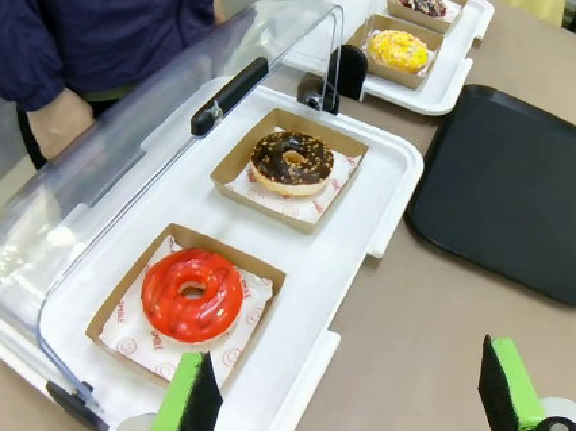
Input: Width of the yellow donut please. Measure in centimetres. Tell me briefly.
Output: For the yellow donut, the width is 9.3 centimeters.
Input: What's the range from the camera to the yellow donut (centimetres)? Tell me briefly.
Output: The yellow donut is at a depth of 72.3 centimeters.
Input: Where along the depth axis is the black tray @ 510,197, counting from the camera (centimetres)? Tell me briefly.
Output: Measured from the camera, the black tray @ 510,197 is 59.5 centimeters away.
